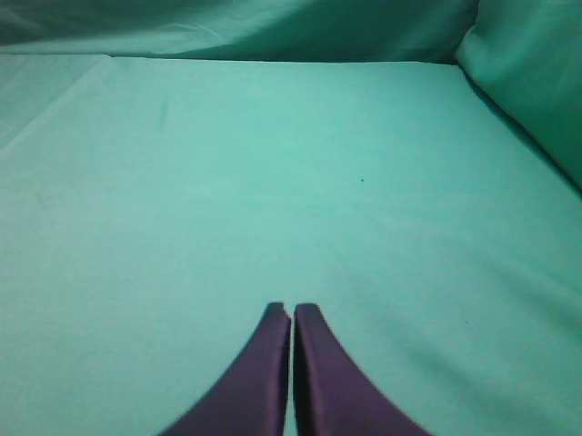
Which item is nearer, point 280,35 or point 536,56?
point 536,56

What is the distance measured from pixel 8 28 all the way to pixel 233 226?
534 mm

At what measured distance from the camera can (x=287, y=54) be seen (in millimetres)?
630

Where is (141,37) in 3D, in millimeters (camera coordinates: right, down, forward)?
(-215, -233, 638)

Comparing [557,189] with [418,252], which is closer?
[418,252]

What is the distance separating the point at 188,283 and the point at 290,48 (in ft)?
1.383

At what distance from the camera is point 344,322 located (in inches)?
11.09

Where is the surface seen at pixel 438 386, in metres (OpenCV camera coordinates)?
(0.081, 0.102, 0.249)

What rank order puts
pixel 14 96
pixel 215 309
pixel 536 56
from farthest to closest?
pixel 14 96 → pixel 536 56 → pixel 215 309

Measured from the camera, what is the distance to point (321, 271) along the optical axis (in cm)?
31.6

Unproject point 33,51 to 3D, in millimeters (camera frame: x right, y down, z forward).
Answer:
(-375, -217, 649)

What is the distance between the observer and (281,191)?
391 millimetres

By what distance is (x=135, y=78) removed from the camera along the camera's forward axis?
1.903 feet

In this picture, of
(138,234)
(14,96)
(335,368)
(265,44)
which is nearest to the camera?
(335,368)

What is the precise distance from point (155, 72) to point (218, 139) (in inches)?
7.94

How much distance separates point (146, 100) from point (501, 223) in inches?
15.93

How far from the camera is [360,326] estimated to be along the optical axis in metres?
0.280

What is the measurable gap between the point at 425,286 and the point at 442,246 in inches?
1.73

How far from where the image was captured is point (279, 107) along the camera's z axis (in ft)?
1.686

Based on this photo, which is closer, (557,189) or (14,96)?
(557,189)

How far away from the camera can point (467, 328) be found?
0.278 m

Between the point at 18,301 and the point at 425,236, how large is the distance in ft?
0.948

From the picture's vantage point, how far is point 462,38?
0.596m
